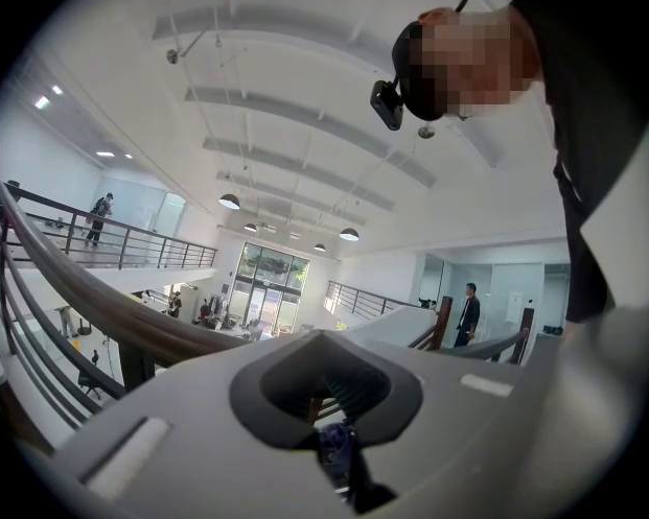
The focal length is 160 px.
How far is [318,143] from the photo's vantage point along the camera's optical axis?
8.735 feet

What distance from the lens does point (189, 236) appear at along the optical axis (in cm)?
409.4

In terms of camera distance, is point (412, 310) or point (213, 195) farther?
point (213, 195)

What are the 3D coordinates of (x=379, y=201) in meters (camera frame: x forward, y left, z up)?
(3.978, -1.486, 1.564)

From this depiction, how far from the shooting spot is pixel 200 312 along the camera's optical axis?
18.931ft

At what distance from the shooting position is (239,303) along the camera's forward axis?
6.560 metres

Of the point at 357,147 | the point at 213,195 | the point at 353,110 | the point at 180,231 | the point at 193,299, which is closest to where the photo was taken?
the point at 353,110

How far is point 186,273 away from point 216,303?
258.3 centimetres

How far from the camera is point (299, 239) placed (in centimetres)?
687.3

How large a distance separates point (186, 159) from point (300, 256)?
18.139 ft

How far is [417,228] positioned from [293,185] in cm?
341.8

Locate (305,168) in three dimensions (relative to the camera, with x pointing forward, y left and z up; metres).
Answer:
(3.424, 0.440, 2.154)

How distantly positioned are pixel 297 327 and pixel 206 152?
7.362 meters

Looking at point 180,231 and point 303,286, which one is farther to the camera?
point 303,286

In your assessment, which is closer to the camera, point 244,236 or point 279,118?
point 279,118

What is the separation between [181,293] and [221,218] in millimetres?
3757

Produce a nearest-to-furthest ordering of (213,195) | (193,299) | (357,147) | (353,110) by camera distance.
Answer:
(353,110)
(357,147)
(213,195)
(193,299)

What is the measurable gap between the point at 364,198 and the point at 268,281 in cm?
532.9

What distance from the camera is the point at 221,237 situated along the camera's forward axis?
6200 millimetres

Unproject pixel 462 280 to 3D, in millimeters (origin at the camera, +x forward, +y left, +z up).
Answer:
(3569, -3783, -591)

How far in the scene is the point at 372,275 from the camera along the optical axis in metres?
4.576

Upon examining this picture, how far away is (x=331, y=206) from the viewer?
192.37 inches

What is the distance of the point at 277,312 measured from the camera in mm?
6974
